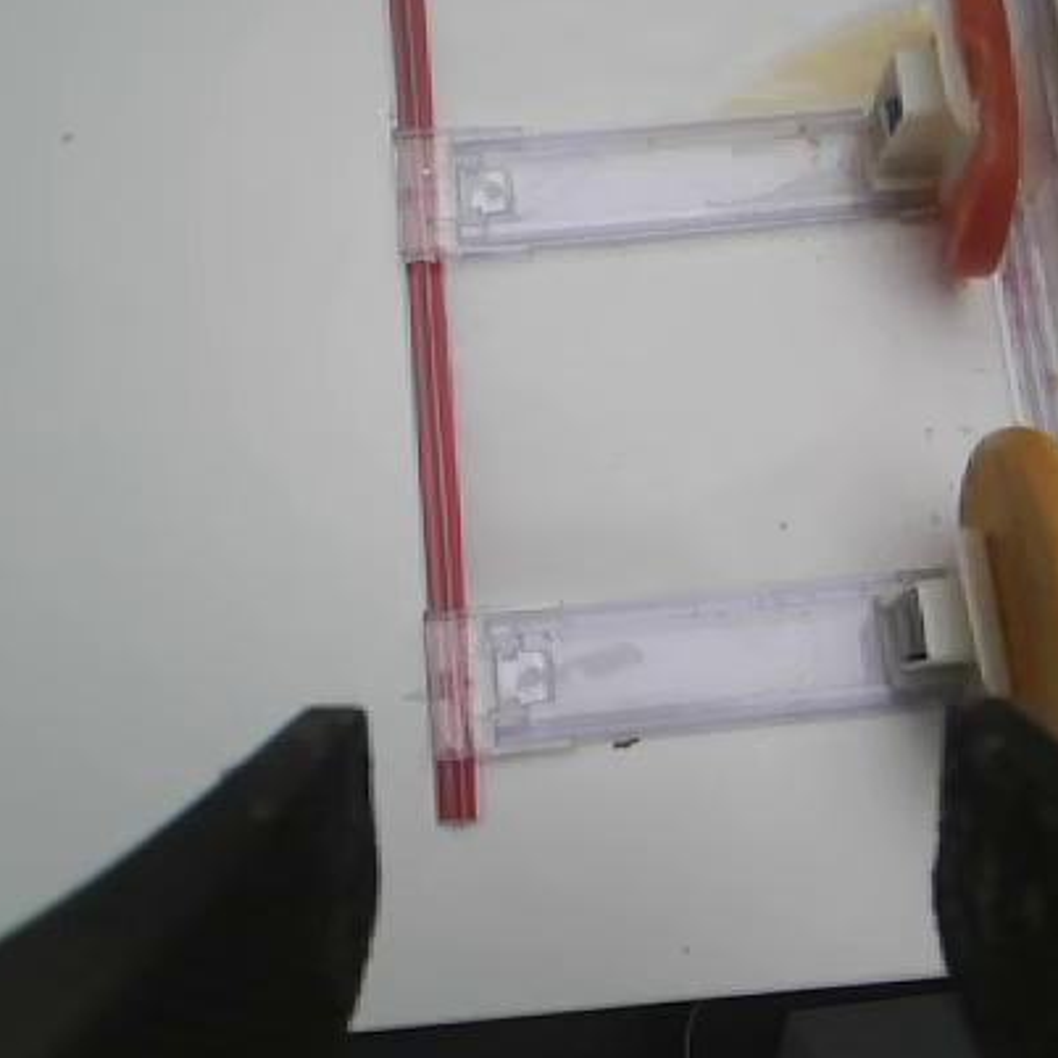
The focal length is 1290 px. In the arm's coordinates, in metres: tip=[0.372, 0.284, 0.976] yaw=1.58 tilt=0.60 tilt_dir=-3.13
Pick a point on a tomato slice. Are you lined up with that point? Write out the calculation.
Tomato slice: pixel (977, 203)
Where the gripper would land if lowered vertically: (645, 793)
Offset right in the image ≈ 0.081 m
Offset up in the image ≈ 0.139 m
Image right, in the arm's axes = (cos(yaw), sin(yaw)) = (cos(1.58), sin(1.58)) = (-0.009, 1.000)
Image up, in the arm's axes = (-sin(yaw), cos(yaw)) = (-1.000, -0.009)
Move = offset right * image right + offset up * image up = 0.081 * (-0.009, 1.000) + 0.139 * (-1.000, -0.009) = (-0.140, 0.080) m
Target = tip + move = (0.372, 0.284) + (-0.140, 0.080) = (0.232, 0.364) m
Length of the move = sqrt((-0.140)^2 + 0.080^2) = 0.161 m
Lined up (within 0.02 m)? 0.161 >= 0.02, so no
